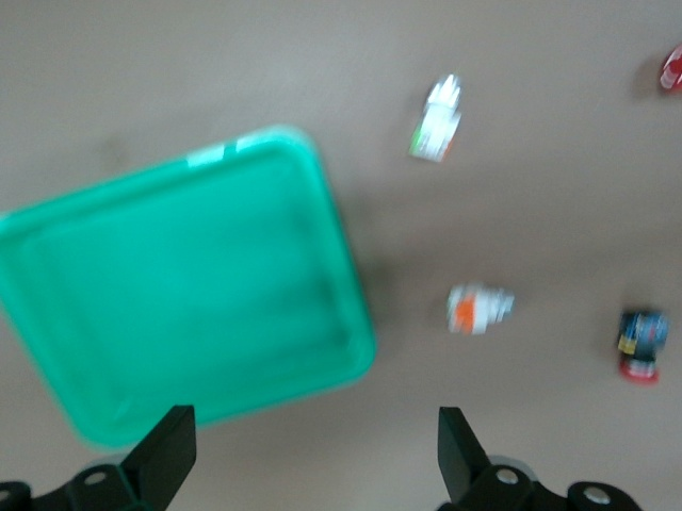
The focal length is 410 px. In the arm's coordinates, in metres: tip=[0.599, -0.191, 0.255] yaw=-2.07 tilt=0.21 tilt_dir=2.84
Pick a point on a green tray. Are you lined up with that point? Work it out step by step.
Green tray: at (190, 281)
Going straight down, the gripper lands at: (322, 245)
Gap right in the picture ≈ -0.138 m
Gap up in the picture ≈ -0.033 m
Picture right, in the arm's axes = (cos(yaw), sin(yaw)) = (cos(-2.07), sin(-2.07)) = (-0.479, -0.878)
Picture up, in the arm's axes = (-sin(yaw), cos(yaw)) = (0.878, -0.479)
Move = gap right * picture right + gap up * picture up = -0.138 * (-0.479, -0.878) + (-0.033) * (0.878, -0.479) = (0.037, 0.137) m
Target = tip + move = (0.599, -0.191) + (0.037, 0.137) = (0.636, -0.054) m
Length of the move = sqrt(0.037^2 + 0.137^2) = 0.142 m
Lined up (within 0.02 m)? 0.142 >= 0.02, so no
